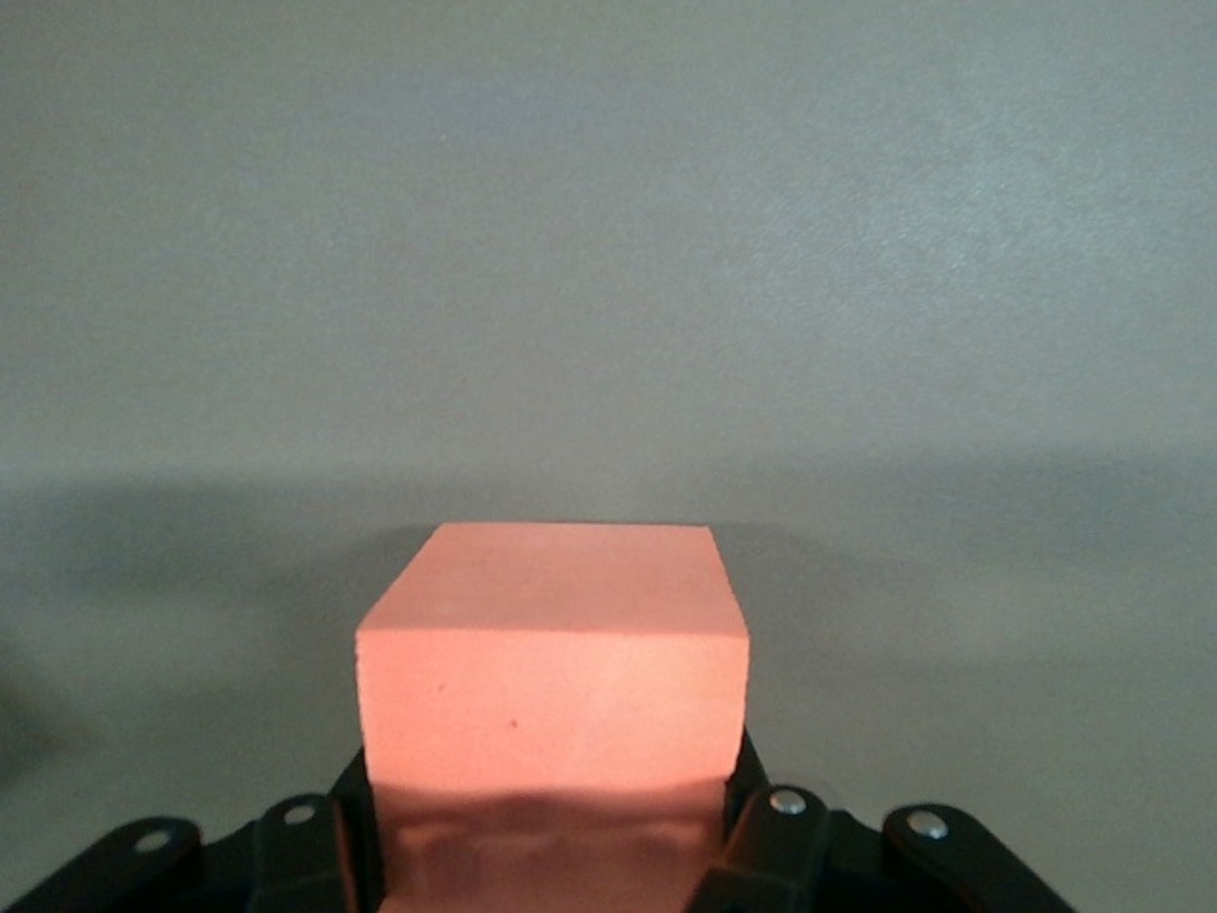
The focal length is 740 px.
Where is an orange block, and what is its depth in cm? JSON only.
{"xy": [556, 666], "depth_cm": 11.8}
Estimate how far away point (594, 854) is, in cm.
12.4
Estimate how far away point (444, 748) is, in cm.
12.1
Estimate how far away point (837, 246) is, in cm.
19.4
